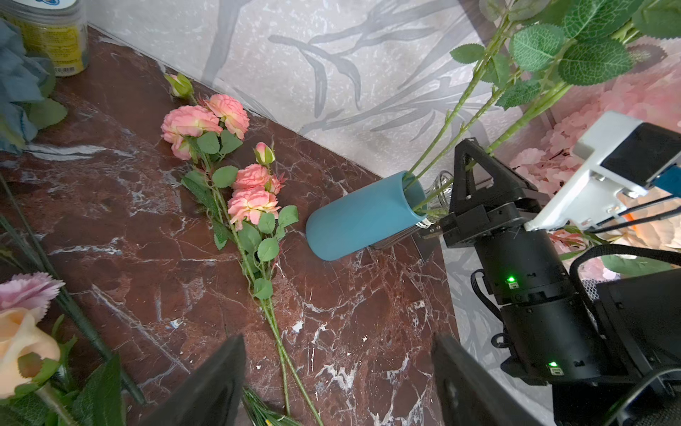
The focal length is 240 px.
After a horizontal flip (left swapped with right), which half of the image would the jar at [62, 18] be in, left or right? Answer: right
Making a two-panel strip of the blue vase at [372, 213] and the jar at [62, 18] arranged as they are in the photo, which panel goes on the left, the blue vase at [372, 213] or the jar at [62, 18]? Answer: the jar
